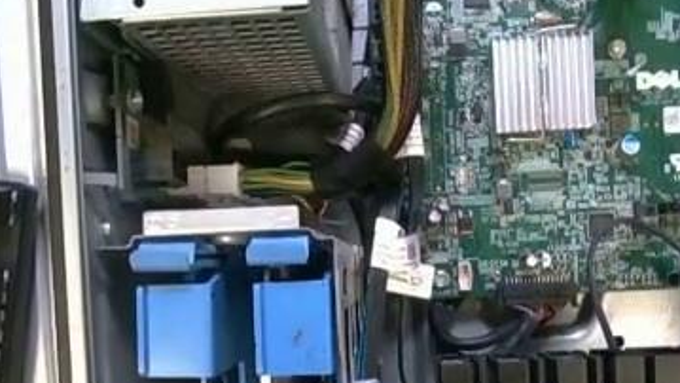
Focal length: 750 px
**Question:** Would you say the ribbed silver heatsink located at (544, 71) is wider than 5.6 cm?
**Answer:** no

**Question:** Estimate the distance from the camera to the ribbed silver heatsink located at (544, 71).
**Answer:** It's roughly 32.9 cm from the lens.

